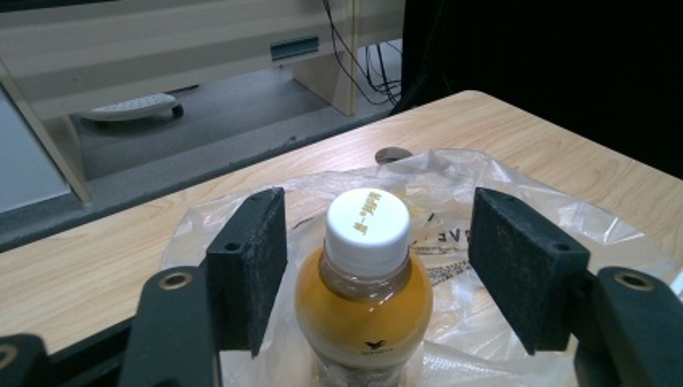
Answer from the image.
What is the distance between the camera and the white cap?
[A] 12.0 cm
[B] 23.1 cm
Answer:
[A]
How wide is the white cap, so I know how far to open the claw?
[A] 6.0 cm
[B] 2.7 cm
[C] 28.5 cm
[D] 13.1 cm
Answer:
[B]
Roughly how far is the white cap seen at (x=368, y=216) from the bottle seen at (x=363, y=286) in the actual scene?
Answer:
2.5 cm
